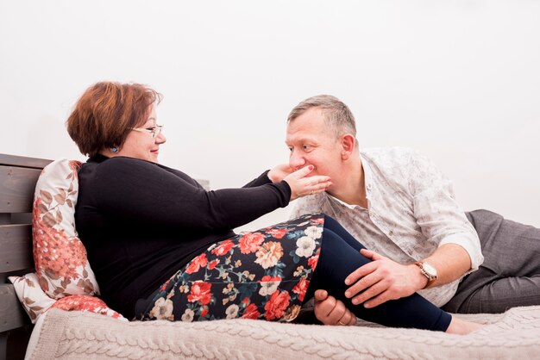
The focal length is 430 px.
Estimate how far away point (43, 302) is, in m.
1.136
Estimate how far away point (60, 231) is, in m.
1.180
